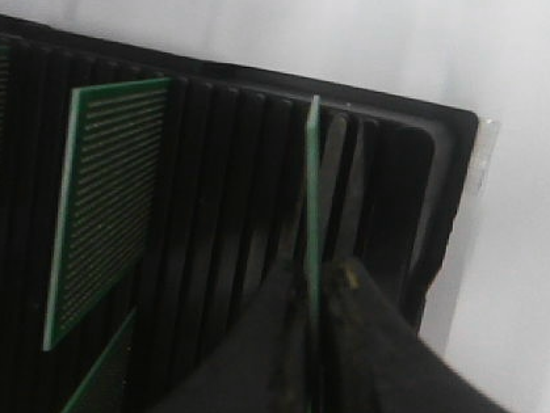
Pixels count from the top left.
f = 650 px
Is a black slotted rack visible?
yes
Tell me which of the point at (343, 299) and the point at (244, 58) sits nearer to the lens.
point at (343, 299)
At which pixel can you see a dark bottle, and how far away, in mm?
no dark bottle in this image
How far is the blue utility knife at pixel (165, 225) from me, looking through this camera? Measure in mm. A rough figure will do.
can't see any blue utility knife
